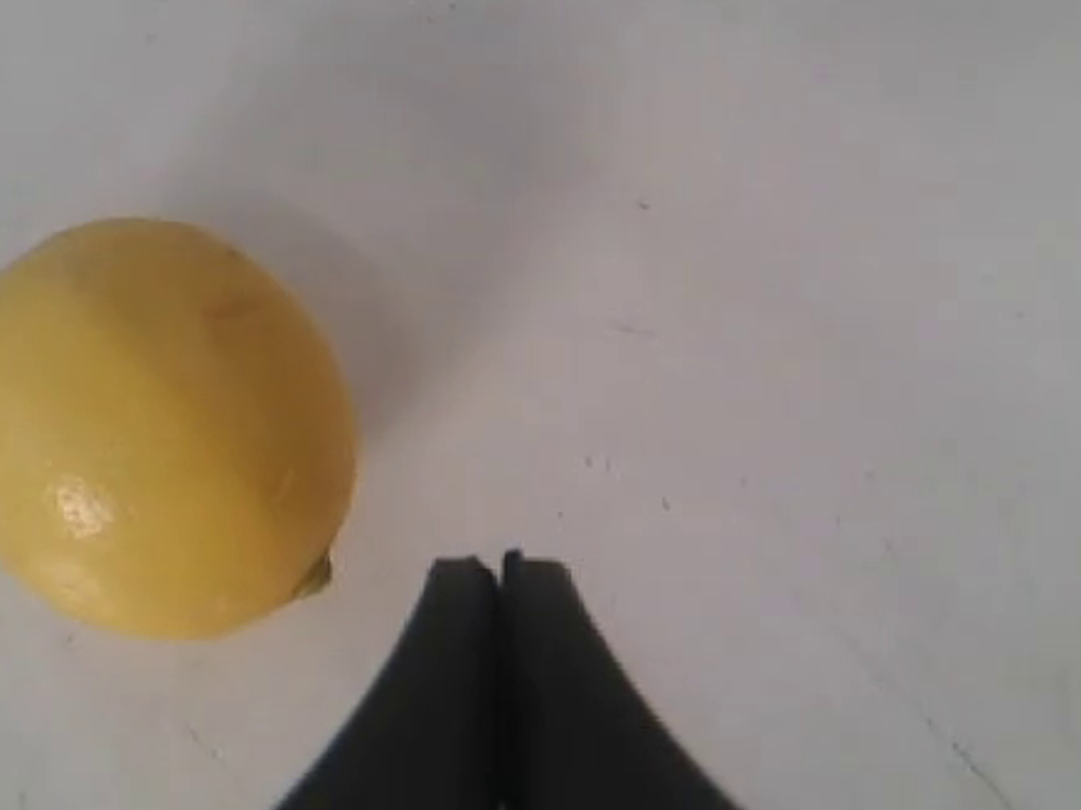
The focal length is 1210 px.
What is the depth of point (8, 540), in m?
0.166
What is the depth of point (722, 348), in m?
0.237
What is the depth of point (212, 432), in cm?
16.4
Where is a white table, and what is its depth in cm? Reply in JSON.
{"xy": [880, 161], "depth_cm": 25.5}
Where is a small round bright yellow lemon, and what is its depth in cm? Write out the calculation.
Location: (144, 422)
Opposite edges: (44, 241), (248, 624)
Size in pixels = √((248 - 44)² + (624 - 241)²) = 434 px
True size ≈ 6.3 cm
Distance = focal length · true size / size in pixels = 1210 · 6.3 / 434 = 17.6 cm
